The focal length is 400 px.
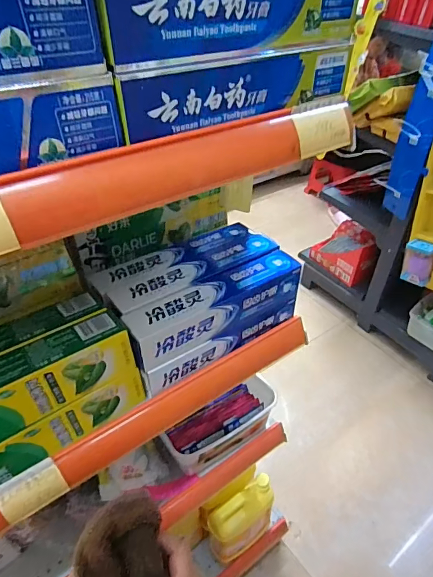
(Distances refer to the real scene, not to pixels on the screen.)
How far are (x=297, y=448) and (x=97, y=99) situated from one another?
4.046 ft

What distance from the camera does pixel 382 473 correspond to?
1.132 meters

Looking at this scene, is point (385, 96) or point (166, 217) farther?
point (385, 96)

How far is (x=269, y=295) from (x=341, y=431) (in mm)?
1006

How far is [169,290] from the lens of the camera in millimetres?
468

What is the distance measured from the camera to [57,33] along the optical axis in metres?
0.235

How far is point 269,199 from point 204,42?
100.85 inches

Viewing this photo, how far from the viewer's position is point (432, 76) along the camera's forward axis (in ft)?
3.118

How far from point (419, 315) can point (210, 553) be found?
3.586 ft

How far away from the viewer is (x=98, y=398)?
16.87 inches

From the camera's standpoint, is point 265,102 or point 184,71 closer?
point 184,71

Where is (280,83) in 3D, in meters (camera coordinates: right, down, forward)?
(0.053, -0.165, 0.334)

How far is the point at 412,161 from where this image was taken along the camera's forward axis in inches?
44.50

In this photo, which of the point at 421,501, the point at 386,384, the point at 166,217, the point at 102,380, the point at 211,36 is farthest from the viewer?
the point at 386,384

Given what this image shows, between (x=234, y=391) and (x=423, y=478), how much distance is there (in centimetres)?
73.0

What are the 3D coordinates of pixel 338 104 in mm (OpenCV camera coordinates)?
(110, -162, 360)

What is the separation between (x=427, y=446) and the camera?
1.162 m

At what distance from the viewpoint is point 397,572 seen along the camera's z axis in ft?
2.870

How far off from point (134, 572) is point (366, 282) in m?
1.519

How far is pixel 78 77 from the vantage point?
9.92 inches

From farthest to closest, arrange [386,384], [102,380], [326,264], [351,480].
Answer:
[326,264]
[386,384]
[351,480]
[102,380]

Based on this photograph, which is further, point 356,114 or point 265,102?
point 356,114

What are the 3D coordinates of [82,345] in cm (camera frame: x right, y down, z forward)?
(-12.9, 5.7, 39.8)
